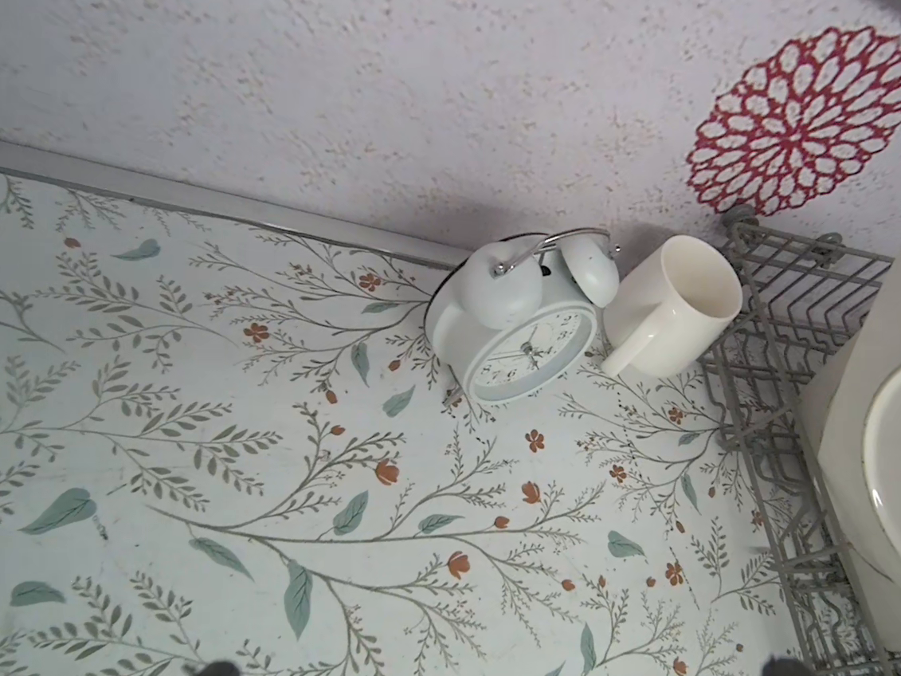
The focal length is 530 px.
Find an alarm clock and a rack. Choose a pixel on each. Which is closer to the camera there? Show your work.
Alarm clock: pixel (515, 307), depth ≈ 28.8 cm
Rack: pixel (812, 281), depth ≈ 54.8 cm
Depths: 28.8 < 54.8
Answer: alarm clock
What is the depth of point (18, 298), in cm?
31.4
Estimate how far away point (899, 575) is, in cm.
33.0
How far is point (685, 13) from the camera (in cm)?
33.0
